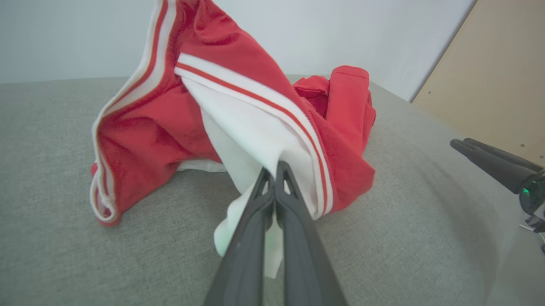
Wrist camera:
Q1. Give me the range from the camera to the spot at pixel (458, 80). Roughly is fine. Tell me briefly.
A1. Close to 104 centimeters.

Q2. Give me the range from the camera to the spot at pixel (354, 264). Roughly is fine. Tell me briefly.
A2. Close to 17 centimeters.

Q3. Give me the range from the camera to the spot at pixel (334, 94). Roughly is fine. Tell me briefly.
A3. Close to 27 centimeters.

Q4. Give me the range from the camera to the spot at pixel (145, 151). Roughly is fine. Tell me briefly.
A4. Close to 15 centimeters.

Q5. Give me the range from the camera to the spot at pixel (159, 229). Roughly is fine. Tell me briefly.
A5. Close to 15 centimeters.

